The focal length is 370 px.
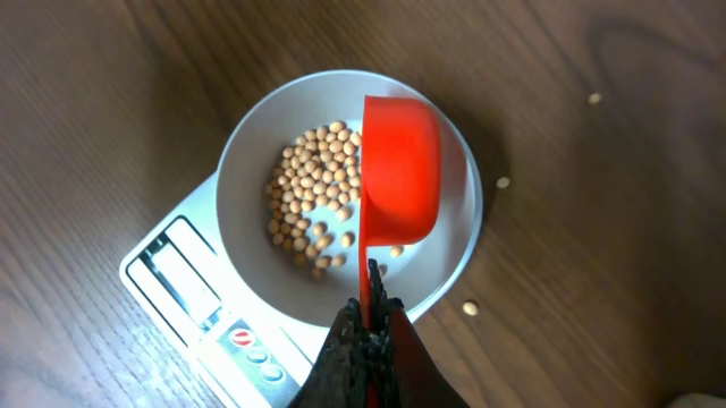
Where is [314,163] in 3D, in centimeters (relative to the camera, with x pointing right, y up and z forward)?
(-2.4, 2.1, 20.3)

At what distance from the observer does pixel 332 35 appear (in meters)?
0.261

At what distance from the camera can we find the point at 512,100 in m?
0.258

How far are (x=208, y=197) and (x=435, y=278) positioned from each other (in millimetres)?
148

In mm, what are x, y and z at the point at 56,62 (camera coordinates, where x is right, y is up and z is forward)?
(-216, 99, 260)

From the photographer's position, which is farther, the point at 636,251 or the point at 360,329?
the point at 636,251

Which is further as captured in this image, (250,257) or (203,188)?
(203,188)

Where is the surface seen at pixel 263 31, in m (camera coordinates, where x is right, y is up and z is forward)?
(-0.068, 0.122, 0.262)

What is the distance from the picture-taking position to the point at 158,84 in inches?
10.19

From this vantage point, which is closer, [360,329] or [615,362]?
[360,329]

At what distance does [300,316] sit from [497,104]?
19.5 centimetres

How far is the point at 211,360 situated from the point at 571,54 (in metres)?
0.320

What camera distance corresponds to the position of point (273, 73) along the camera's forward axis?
0.851 ft

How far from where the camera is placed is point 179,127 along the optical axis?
257 mm

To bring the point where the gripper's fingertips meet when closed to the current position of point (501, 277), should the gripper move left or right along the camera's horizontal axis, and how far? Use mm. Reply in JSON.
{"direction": "right", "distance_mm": 97}

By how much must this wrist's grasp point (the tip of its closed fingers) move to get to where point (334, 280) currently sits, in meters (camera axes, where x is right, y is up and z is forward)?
(-0.013, -0.008, 0.105)

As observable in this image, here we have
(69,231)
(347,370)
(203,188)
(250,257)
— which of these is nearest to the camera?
(347,370)

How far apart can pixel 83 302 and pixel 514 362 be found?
11.59 inches

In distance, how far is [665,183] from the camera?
254mm

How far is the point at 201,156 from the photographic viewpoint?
0.837 ft

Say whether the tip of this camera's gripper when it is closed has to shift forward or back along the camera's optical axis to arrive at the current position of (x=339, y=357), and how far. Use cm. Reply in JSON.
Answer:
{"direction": "back", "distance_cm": 2.3}

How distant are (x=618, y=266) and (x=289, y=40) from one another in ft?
0.911

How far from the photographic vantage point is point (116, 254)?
0.250 meters

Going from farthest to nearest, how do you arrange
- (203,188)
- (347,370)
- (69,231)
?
(69,231)
(203,188)
(347,370)

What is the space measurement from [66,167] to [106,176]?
0.029 meters

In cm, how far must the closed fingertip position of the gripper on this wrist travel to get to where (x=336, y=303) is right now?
9.2

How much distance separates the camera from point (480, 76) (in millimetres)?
259
